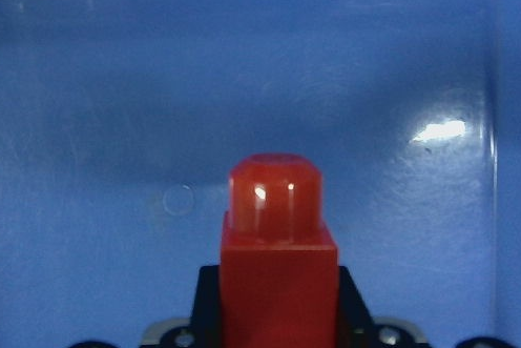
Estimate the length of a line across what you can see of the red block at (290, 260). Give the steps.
Physical span: about 3.2 cm
Edges: (221, 260), (337, 260)
Apparent span = 337 - 221 = 116 px
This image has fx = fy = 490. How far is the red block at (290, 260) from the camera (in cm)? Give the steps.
Distance = focal length * physical span / apparent span = 490 * 3.2 / 116 = 13.5 cm
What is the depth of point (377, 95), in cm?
25.6
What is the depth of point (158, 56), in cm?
24.5
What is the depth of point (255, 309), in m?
0.135
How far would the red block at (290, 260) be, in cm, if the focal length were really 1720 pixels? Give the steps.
Distance = focal length * physical span / apparent span = 1720 * 3.2 / 116 = 47.4 cm
